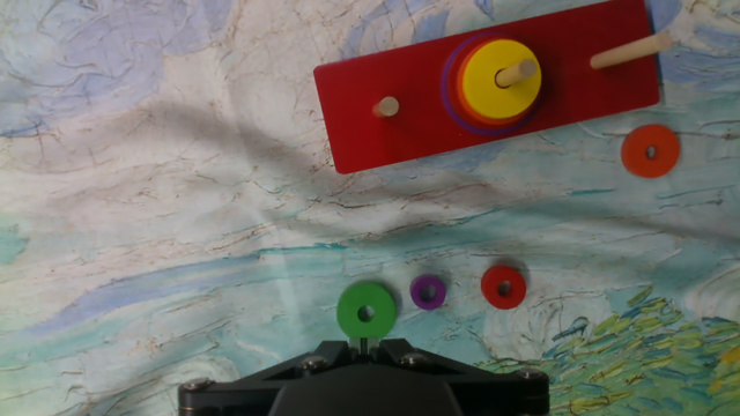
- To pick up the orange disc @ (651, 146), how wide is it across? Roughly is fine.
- Roughly 32 millimeters.
